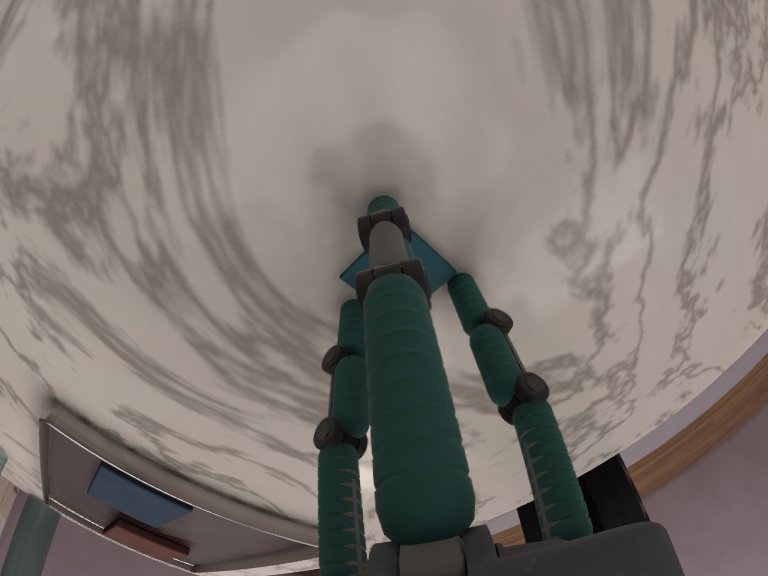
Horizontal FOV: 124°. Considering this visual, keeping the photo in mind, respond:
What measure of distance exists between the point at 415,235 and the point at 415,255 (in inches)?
0.44

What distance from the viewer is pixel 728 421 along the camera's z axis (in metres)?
1.616

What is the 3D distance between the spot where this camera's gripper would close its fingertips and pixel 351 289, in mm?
32

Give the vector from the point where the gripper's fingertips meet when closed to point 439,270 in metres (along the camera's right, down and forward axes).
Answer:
(0.020, -0.007, 0.010)

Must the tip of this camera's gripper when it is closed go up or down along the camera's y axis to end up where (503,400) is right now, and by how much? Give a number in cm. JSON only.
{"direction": "down", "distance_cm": 4.5}

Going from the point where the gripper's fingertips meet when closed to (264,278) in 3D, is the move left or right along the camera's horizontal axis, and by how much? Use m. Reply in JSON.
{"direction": "left", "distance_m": 0.074}

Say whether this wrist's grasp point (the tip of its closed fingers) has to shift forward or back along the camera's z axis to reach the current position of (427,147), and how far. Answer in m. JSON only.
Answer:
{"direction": "back", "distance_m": 0.024}

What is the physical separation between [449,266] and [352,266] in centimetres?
5.1

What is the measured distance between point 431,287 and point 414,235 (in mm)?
33

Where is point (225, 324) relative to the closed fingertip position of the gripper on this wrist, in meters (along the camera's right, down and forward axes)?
(-0.106, 0.024, 0.025)

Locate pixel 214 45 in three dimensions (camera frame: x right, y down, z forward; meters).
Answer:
(-0.074, -0.106, 0.117)

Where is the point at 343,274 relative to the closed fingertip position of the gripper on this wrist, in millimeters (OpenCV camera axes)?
(-30, -5, 8)

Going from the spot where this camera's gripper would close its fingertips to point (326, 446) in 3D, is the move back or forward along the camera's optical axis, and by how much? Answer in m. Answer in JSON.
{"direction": "back", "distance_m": 0.052}

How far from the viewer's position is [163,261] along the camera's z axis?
174mm

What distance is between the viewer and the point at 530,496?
1.293 ft

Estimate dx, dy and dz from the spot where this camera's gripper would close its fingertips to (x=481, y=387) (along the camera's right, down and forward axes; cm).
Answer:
(6.2, 7.5, 7.1)

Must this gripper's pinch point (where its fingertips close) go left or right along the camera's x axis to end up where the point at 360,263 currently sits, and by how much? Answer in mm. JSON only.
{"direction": "left", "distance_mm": 21}

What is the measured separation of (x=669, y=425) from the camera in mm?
1338

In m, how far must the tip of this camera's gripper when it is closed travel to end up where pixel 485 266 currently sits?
0.049

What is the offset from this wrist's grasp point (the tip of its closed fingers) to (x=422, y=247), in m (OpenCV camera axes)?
(0.010, -0.018, 0.002)
